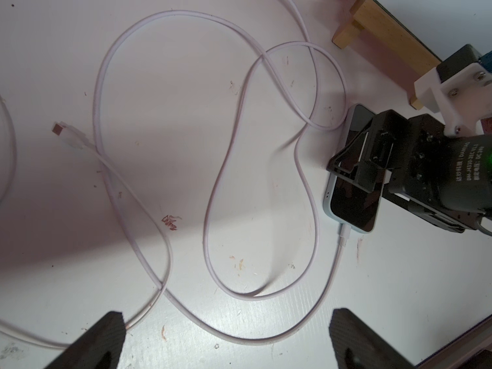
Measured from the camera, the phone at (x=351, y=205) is 27cm away.
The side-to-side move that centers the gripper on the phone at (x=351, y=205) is 15cm to the right.
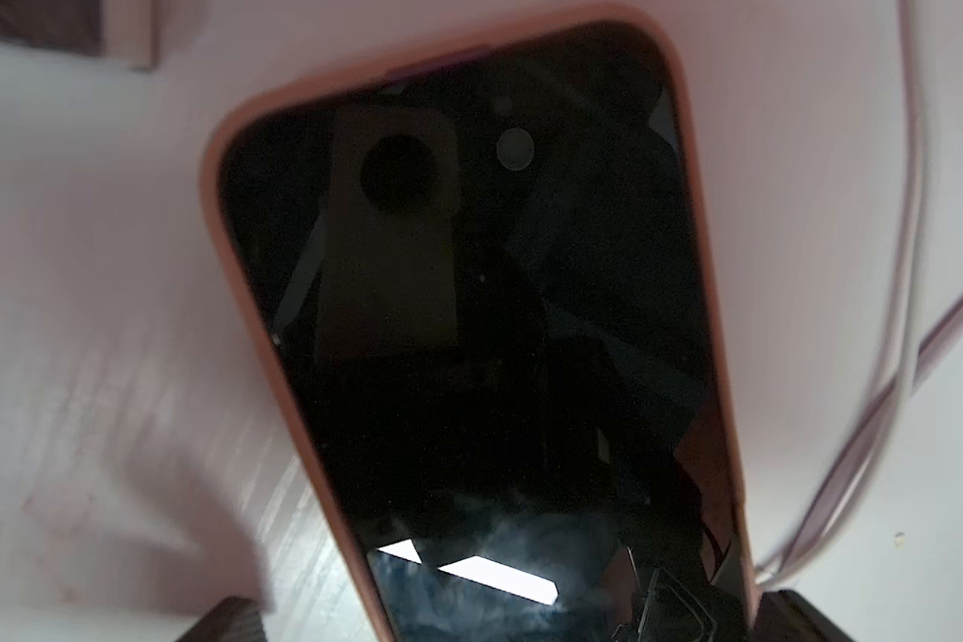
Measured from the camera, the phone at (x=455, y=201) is 9cm away.
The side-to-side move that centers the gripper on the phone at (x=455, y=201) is 1cm to the left.
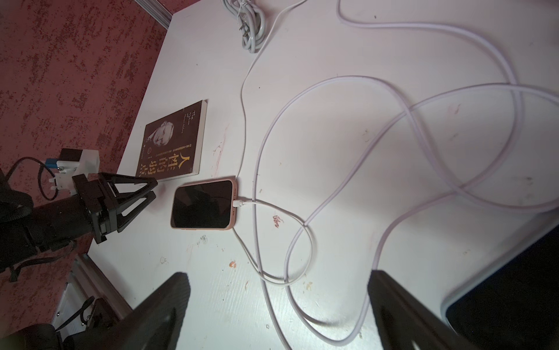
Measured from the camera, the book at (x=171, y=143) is 42cm away.
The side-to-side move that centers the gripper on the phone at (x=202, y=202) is 13cm to the left.
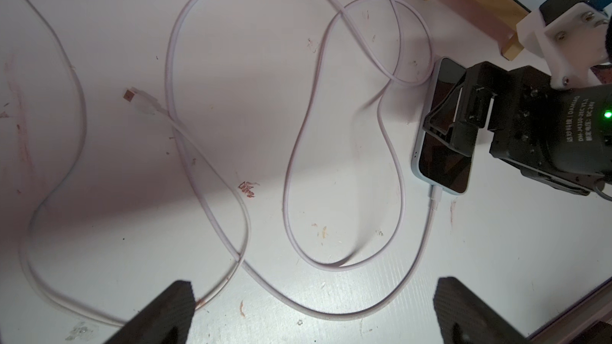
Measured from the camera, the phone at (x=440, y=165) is 29cm away.
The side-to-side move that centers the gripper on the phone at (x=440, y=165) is 14cm to the right.
